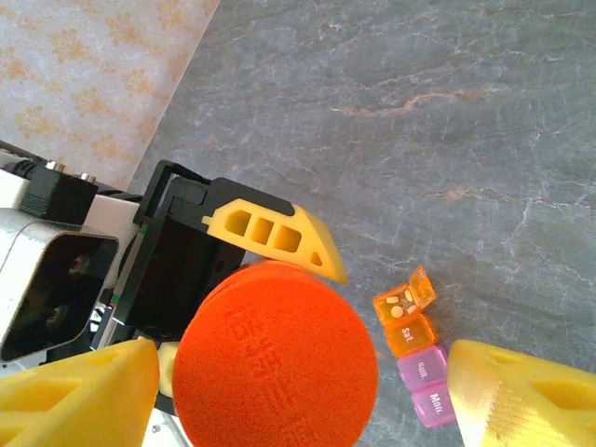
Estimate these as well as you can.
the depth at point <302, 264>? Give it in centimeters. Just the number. 15.3
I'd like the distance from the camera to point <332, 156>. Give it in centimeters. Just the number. 43.1
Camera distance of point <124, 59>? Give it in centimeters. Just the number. 66.2
